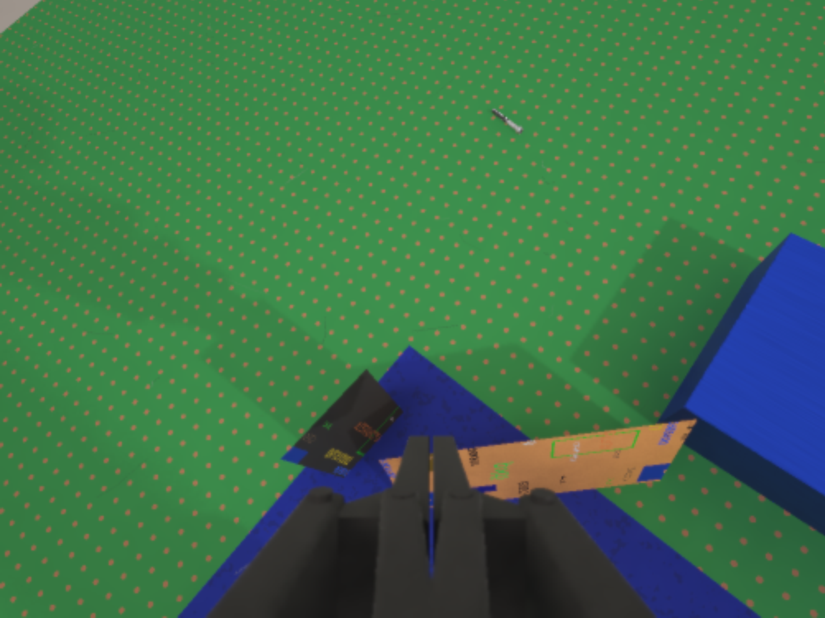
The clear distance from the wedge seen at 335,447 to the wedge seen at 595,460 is 2.2 cm.
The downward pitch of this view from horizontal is 65 deg.
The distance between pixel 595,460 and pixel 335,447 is 10.6 cm.
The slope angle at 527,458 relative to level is 76 deg.
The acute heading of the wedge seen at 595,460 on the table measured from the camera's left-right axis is 6 deg.
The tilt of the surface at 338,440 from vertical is 0 deg.
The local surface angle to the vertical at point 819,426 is 90 deg.
